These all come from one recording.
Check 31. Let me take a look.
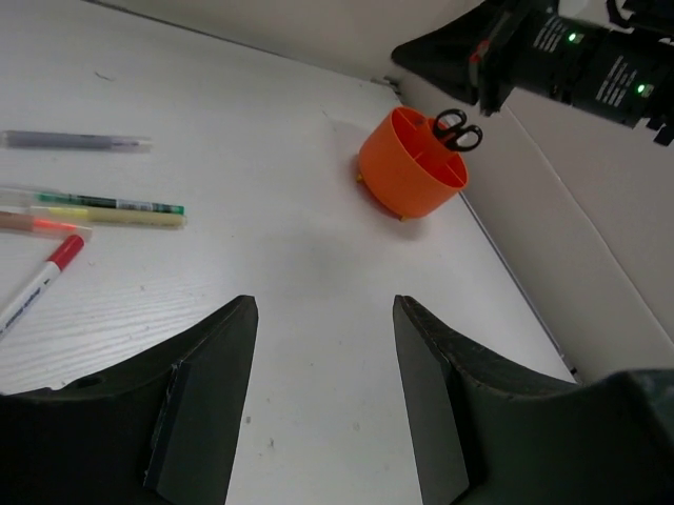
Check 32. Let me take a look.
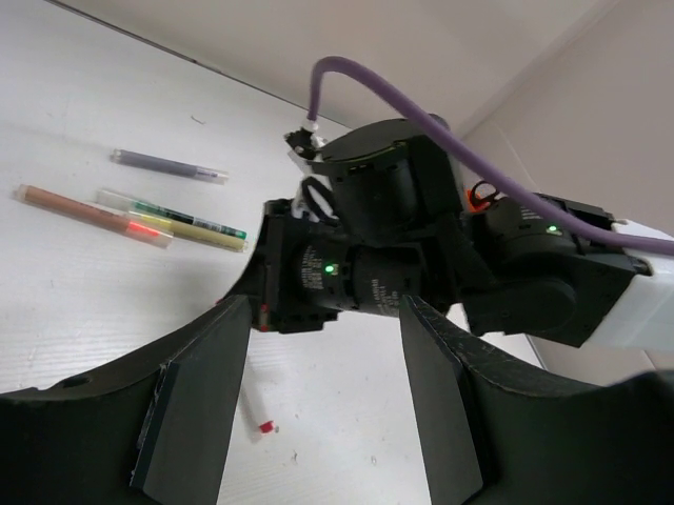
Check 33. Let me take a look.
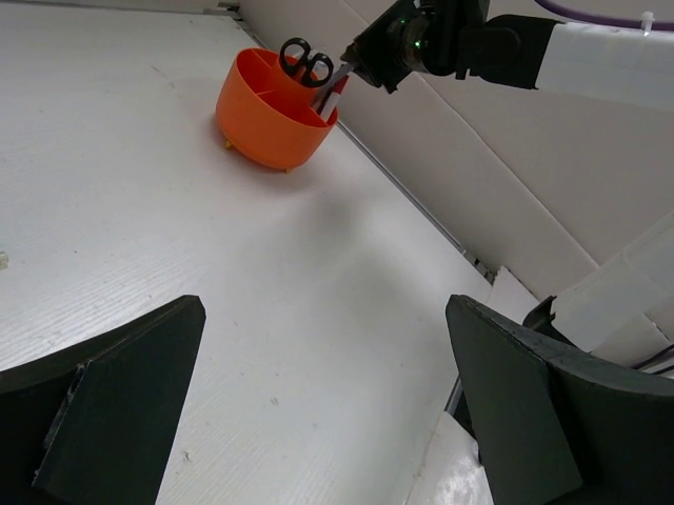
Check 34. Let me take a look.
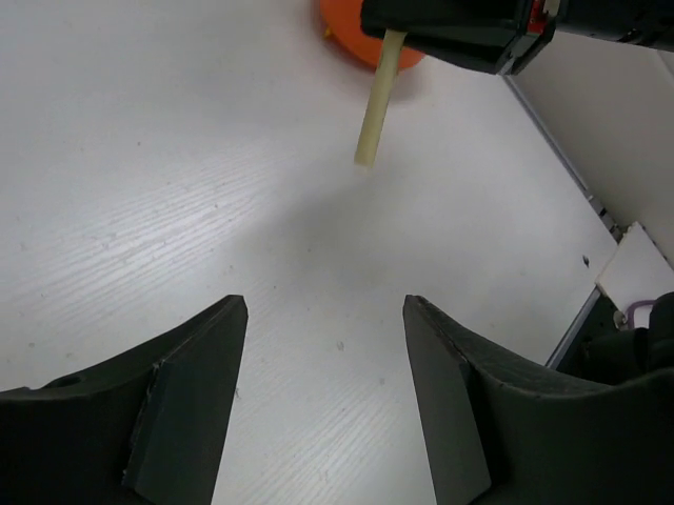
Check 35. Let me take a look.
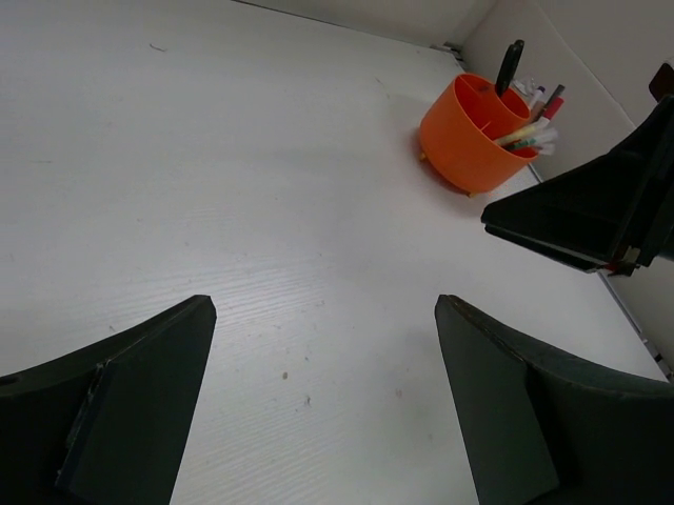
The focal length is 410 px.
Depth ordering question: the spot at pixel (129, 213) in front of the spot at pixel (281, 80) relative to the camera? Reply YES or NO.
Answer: YES
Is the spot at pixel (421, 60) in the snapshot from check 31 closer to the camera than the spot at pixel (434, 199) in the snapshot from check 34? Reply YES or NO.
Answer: YES
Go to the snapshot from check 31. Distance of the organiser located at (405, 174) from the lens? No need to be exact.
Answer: approx. 21 inches
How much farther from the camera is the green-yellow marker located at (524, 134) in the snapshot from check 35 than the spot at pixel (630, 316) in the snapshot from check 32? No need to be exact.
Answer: 12 inches
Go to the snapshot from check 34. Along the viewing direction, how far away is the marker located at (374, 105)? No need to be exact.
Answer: approx. 9 inches
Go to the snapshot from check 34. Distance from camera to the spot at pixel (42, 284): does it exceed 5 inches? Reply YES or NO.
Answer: YES
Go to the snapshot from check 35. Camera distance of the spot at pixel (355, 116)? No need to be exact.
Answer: approx. 22 inches
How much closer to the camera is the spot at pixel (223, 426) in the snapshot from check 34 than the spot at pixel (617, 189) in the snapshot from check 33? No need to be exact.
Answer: 21 inches
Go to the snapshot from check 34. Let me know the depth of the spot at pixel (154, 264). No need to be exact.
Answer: approx. 11 inches
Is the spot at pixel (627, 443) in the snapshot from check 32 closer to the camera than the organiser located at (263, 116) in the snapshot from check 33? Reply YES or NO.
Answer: YES
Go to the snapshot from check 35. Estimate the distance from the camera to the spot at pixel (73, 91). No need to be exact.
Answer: approx. 14 inches
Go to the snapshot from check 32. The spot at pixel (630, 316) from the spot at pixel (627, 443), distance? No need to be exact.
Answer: approx. 8 inches
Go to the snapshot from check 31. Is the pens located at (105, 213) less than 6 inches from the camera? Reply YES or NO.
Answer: NO
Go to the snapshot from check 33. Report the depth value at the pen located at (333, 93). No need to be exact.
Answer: approx. 22 inches
